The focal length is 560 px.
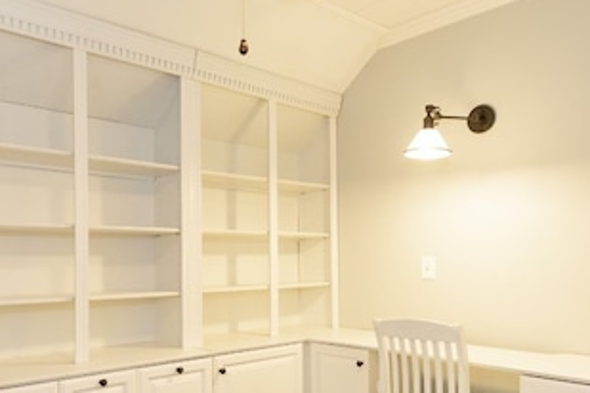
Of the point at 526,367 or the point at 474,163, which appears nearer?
the point at 526,367

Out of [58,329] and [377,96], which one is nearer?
[58,329]

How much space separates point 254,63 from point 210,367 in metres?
1.70

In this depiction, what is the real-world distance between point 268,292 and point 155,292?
1.02 meters

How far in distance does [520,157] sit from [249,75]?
4.98 feet

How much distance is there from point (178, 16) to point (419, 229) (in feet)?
5.87

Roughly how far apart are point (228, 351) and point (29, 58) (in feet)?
5.58

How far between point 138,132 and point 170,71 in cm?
45

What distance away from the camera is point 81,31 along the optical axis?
2531 millimetres

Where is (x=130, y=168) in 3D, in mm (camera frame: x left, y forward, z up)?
(897, 2967, 142)

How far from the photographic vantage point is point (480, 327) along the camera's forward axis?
3.09m

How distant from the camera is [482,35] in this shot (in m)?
3.24

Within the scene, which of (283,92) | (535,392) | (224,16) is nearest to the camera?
(535,392)

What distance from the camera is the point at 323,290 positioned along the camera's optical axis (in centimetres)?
377

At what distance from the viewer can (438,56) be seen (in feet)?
11.2

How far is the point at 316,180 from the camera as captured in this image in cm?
391

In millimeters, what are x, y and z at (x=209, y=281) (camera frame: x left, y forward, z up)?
(548, 3408, -539)

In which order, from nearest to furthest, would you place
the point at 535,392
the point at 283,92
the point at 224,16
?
the point at 535,392, the point at 224,16, the point at 283,92

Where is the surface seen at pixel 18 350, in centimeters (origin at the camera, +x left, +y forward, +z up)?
(136, 254, -75)

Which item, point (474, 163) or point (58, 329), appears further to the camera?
point (474, 163)

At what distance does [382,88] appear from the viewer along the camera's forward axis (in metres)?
3.65

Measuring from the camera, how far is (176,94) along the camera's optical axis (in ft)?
9.68

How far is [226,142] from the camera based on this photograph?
142 inches
